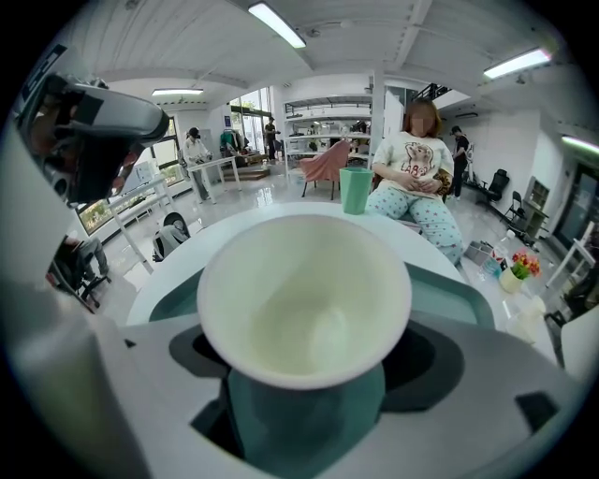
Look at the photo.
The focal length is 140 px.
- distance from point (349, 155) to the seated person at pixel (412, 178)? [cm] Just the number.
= 246
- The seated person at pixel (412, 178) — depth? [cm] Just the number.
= 61
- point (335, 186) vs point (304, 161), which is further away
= point (335, 186)
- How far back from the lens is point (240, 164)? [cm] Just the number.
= 439
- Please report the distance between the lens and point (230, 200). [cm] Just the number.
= 244
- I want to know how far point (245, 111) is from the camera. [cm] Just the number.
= 431
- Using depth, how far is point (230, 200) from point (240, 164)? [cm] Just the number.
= 284
